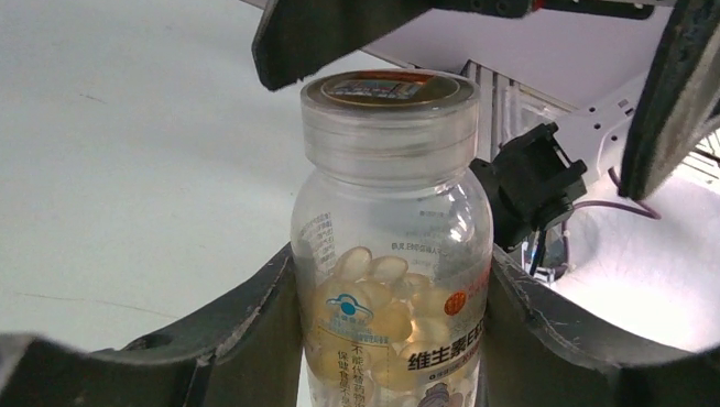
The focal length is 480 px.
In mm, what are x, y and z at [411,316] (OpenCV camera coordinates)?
(11, 24, 102)

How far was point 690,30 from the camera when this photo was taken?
6.6 cm

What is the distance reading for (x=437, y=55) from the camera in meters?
0.735

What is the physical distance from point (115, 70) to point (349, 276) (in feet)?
1.681

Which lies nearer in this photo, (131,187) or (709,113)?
(709,113)

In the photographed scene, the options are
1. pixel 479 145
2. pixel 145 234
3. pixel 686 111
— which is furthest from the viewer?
pixel 479 145

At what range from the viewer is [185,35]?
0.579 m

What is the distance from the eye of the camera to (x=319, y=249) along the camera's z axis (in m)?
0.106

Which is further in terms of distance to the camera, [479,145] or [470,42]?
[470,42]

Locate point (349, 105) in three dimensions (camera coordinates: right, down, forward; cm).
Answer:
(-0.2, -1.9, 9.3)

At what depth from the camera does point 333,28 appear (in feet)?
0.445

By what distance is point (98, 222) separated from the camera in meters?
0.425

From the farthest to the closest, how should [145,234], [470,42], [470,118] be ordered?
[470,42], [145,234], [470,118]

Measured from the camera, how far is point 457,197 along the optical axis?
10.3cm

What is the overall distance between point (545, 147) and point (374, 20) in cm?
33.2

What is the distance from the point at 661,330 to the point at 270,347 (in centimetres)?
60.5

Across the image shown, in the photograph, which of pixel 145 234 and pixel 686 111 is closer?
pixel 686 111

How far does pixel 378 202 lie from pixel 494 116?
2.037 ft

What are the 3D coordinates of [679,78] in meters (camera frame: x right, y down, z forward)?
(0.047, -0.018, 0.065)

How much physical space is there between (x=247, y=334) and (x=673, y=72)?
8.0 cm

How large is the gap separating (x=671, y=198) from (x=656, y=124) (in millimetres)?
780

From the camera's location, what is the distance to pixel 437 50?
2.389 feet

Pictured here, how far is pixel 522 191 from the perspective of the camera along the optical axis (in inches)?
17.38
